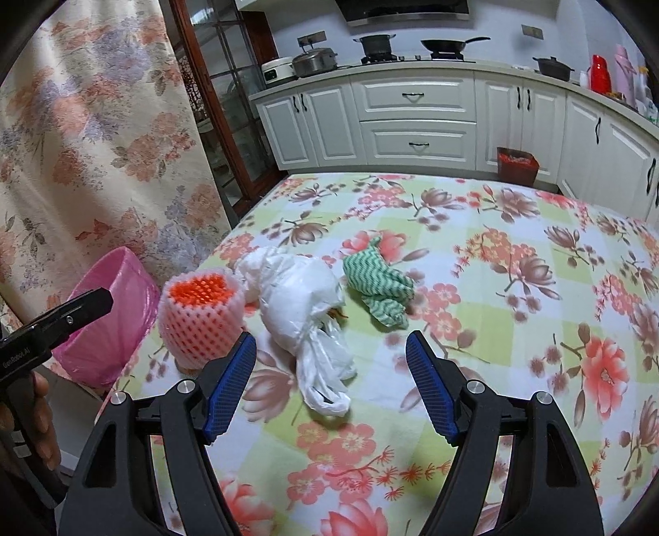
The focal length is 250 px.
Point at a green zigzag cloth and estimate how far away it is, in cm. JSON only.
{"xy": [385, 289], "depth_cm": 21.2}
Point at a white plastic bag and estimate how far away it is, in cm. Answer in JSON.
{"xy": [296, 289], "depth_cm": 19.5}
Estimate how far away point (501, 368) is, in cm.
15.9
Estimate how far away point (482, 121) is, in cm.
107.8
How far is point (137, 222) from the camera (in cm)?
41.9
